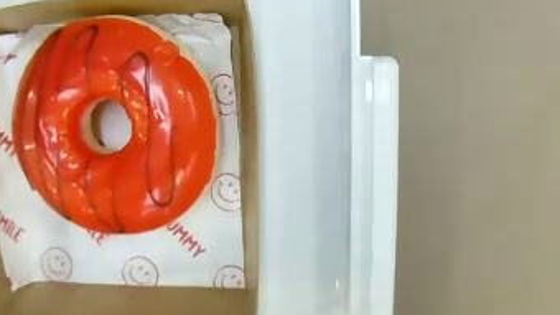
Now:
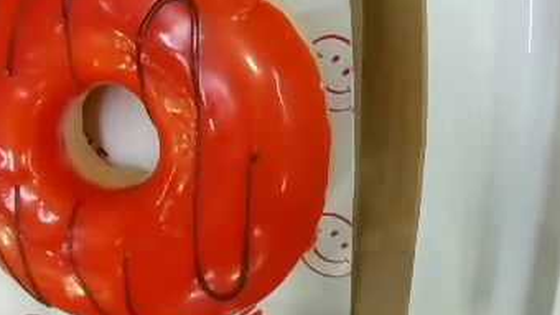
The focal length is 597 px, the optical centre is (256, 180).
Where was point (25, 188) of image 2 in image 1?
[62, 151]
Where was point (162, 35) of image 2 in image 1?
[133, 73]
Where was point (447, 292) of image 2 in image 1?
[297, 219]
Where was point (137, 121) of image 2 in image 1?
[118, 121]
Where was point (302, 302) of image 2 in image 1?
[214, 228]
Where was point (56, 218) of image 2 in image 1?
[78, 166]
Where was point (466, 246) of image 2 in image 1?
[305, 190]
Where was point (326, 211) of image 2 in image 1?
[224, 171]
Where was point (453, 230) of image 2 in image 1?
[296, 180]
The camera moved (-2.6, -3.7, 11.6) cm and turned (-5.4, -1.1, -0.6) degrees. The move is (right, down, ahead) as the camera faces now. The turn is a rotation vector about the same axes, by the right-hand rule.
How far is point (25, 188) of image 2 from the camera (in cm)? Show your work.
Match in image 1: (62, 151)
Lens distortion: too large to triangulate
Estimated depth ≈ 12.0 cm
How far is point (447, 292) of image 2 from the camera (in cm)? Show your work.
Match in image 1: (297, 219)
Lens distortion: too large to triangulate
Estimated depth ≈ 14.8 cm
